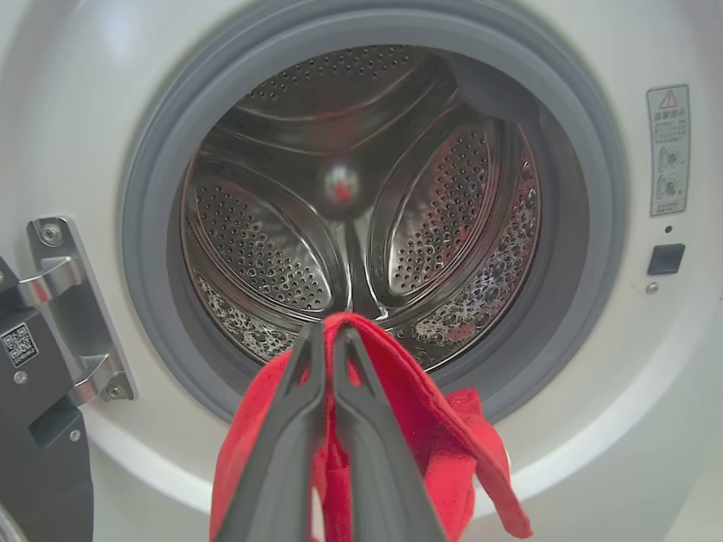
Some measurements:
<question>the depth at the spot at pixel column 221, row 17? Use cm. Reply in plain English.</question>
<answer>The spot at pixel column 221, row 17 appears at a camera distance of 17.8 cm.</answer>
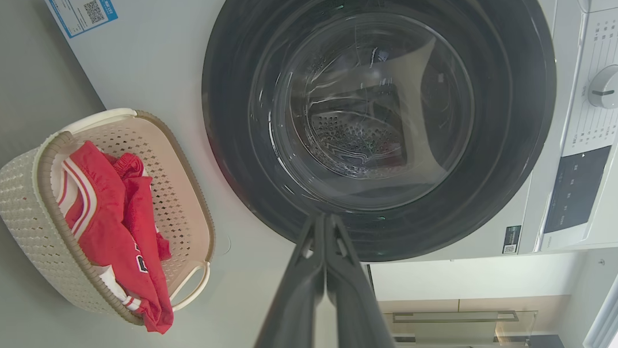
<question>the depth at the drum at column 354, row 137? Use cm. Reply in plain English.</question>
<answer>The drum at column 354, row 137 appears at a camera distance of 44.4 cm.</answer>
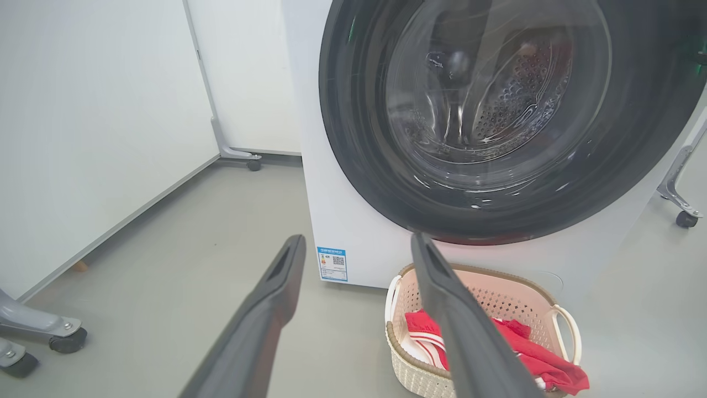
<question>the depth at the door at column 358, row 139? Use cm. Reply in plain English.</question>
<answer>The door at column 358, row 139 appears at a camera distance of 42.1 cm.</answer>
